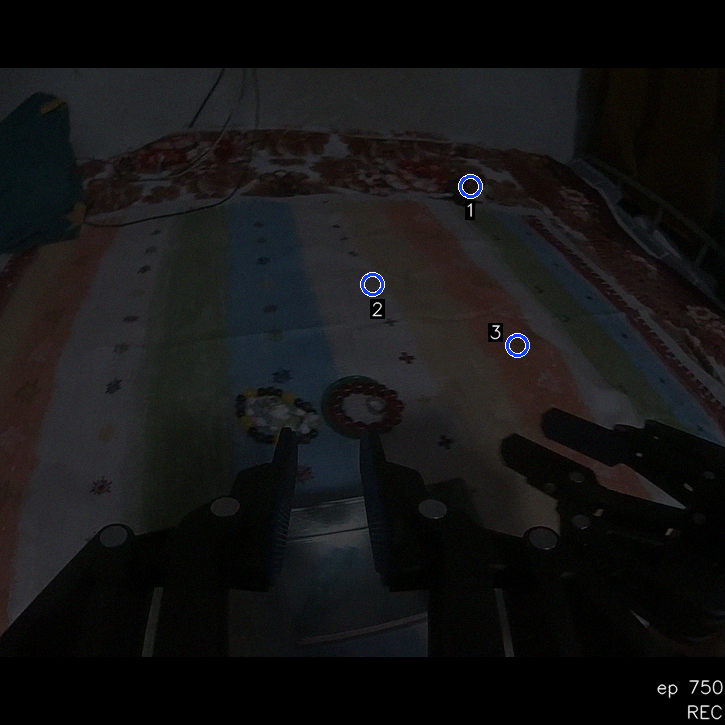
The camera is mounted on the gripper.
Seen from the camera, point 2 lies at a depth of 511 mm.
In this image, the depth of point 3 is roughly 469 mm.
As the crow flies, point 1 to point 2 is 570 mm.
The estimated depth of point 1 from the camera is 864 mm.
